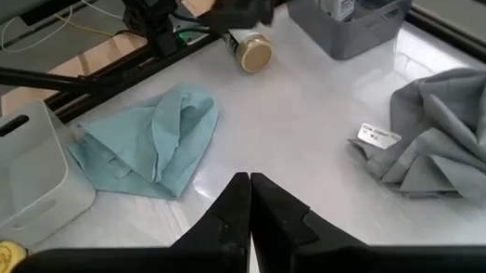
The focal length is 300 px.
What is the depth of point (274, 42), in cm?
55.7
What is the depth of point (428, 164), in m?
0.323
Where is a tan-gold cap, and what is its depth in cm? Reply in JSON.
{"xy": [5, 254], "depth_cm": 30.6}
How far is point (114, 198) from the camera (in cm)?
44.6
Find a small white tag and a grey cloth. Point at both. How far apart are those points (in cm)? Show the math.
Small white tag: pixel (379, 137), depth ≈ 39.0 cm
Grey cloth: pixel (450, 160), depth ≈ 31.3 cm
Difference in the image plane ≈ 4.2 cm
Depth difference = 39.0 - 31.3 = 7.7 cm
Total distance = sqrt(difference in the image plane^2 + depth difference^2) = sqrt(4.2^2 + 7.7^2) = 8.8 cm
